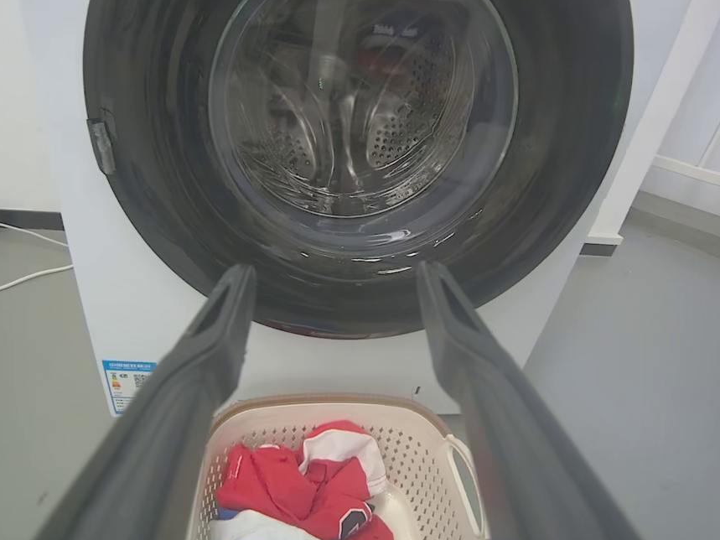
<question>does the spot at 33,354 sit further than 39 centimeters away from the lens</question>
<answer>yes</answer>
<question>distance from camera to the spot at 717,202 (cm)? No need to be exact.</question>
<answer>around 158 centimeters</answer>
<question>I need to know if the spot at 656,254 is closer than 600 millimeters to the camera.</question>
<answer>no</answer>
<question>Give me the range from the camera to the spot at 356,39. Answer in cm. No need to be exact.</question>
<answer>around 39 centimeters</answer>
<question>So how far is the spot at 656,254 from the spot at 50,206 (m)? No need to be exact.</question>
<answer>around 1.84 meters</answer>
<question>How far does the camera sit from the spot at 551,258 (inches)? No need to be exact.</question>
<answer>around 21 inches</answer>
